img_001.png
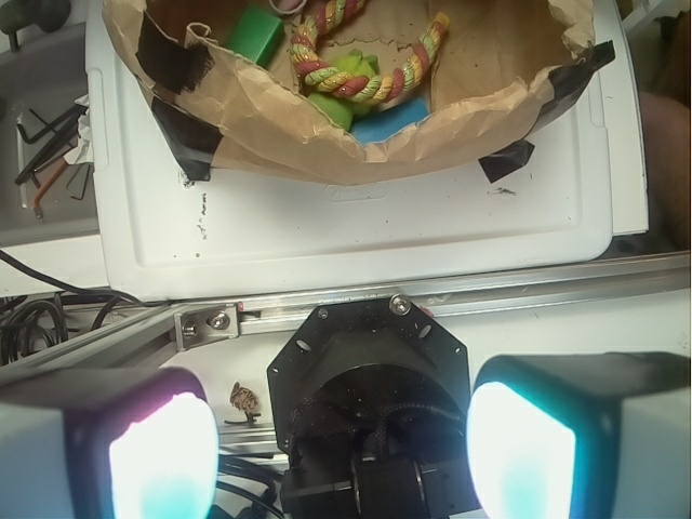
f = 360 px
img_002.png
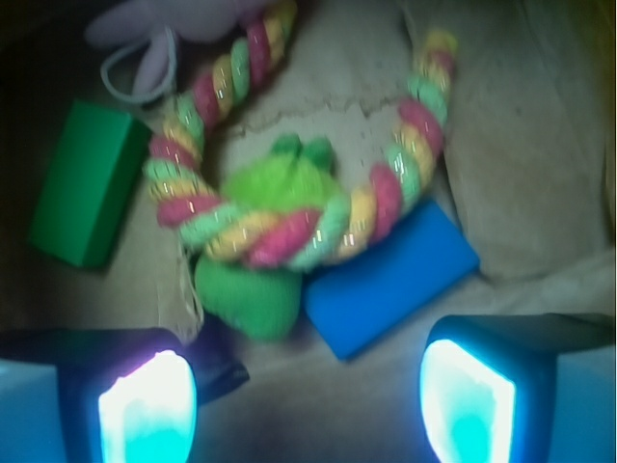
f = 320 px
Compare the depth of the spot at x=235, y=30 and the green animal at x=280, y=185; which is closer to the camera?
green animal at x=280, y=185
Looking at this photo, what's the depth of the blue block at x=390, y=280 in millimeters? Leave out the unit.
112
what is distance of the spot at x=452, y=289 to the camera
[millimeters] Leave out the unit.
120
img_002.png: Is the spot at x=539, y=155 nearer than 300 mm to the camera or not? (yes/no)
Yes
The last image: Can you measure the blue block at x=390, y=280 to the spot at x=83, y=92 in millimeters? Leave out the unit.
162
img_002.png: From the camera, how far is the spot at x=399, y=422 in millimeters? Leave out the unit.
117
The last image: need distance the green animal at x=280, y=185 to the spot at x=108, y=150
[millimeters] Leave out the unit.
74
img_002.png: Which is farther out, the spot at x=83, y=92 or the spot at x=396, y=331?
spot at x=83, y=92
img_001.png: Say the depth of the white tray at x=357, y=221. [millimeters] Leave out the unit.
287
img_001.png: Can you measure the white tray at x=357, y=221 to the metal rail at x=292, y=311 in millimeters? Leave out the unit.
90
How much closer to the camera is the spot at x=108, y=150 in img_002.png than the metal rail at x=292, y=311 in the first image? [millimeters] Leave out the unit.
172
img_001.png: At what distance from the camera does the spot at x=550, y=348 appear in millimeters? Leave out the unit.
305
